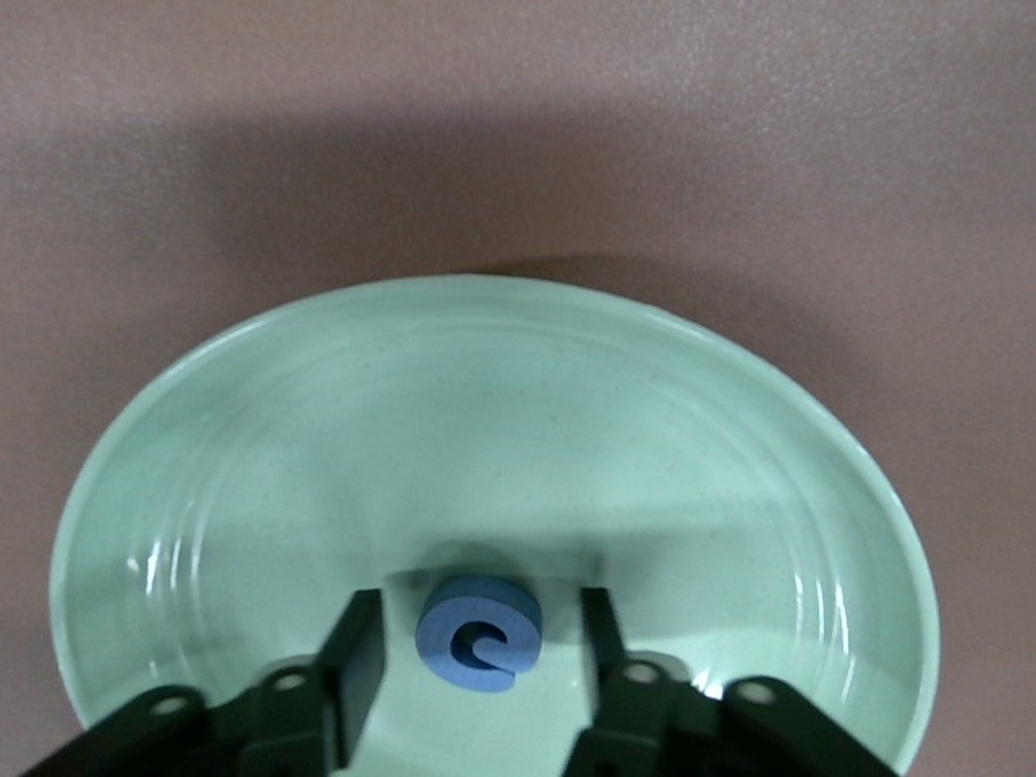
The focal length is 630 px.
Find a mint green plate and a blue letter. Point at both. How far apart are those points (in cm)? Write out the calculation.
Mint green plate: at (486, 405), depth ≈ 13.6 cm
Blue letter: at (479, 633), depth ≈ 15.5 cm
Difference across the image ≈ 5.7 cm
Depth difference = 15.5 − 13.6 = 1.9 cm
Straight-line distance = √(difference across the image² + depth difference²) = √(5.7² + 1.9²) = 6.0 cm
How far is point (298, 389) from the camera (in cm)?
13.4
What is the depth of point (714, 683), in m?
0.159
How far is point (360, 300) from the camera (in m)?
0.114
